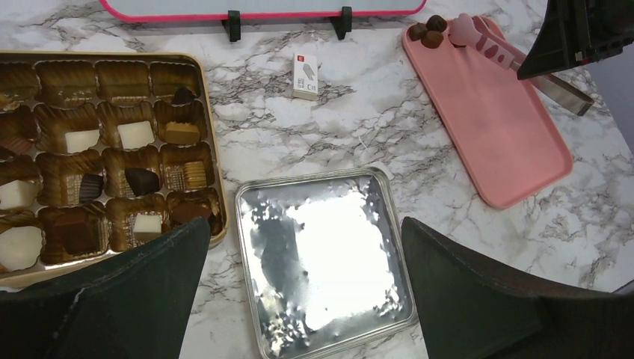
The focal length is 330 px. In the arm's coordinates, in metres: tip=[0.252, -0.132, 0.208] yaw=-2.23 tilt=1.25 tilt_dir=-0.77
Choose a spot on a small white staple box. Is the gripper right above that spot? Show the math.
Small white staple box: pixel (304, 61)
Going straight down, the gripper lands at: (249, 267)
Error right in the picture ≈ 0.047 m
Error up in the picture ≈ 0.246 m
Picture right, in the arm's axes = (cos(yaw), sin(yaw)) = (cos(-2.23), sin(-2.23)) = (-0.612, -0.790)
Picture up, in the arm's axes = (-sin(yaw), cos(yaw)) = (0.790, -0.612)
Move = error right × picture right + error up × picture up = 0.047 × (-0.612, -0.790) + 0.246 × (0.790, -0.612) = (0.166, -0.188) m
Goal = tip + move = (0.252, -0.132) + (0.166, -0.188) = (0.418, -0.320) m
Distance to move = √(0.166² + (-0.188)²) = 0.251 m
Lined up (within 0.02 m)? 0.251 ≥ 0.02, so no
